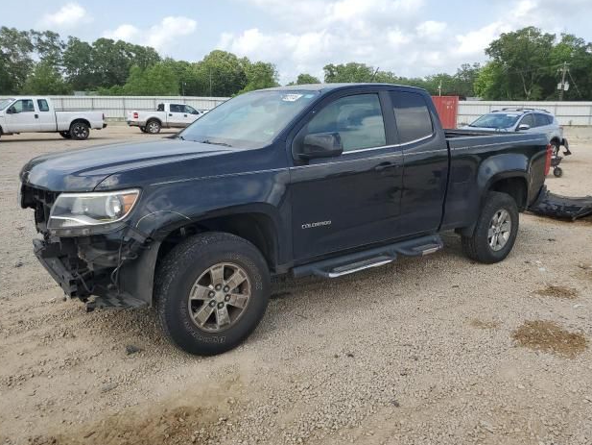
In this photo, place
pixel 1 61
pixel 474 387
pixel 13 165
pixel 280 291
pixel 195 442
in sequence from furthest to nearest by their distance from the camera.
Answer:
1. pixel 1 61
2. pixel 13 165
3. pixel 280 291
4. pixel 474 387
5. pixel 195 442

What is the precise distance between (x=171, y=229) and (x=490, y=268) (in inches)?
148

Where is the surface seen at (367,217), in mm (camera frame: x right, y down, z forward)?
(608, -41, 4339)

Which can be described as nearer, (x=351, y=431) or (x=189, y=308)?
(x=351, y=431)

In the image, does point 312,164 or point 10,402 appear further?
point 312,164

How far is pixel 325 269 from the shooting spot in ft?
13.5

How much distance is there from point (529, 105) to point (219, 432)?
119 ft

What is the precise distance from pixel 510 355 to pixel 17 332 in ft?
12.2

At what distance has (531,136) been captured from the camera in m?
5.82

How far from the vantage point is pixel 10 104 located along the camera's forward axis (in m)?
19.9

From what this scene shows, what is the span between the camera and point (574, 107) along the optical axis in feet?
122

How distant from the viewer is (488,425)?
9.45 feet

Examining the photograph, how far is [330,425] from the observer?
113 inches

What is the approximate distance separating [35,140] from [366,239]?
2064cm

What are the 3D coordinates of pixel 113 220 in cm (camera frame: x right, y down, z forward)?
(-113, -1, 314)

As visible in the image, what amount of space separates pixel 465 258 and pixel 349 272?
2325 millimetres

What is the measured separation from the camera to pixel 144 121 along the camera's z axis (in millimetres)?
26276

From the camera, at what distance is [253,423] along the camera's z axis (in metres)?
2.89

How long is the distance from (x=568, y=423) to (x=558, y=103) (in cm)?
3956

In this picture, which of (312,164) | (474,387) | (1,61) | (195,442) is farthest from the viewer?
(1,61)

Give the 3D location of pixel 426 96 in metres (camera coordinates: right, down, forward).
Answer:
(1.29, -1.24, 5.00)

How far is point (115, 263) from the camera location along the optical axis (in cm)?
320

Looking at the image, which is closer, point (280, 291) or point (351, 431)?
point (351, 431)
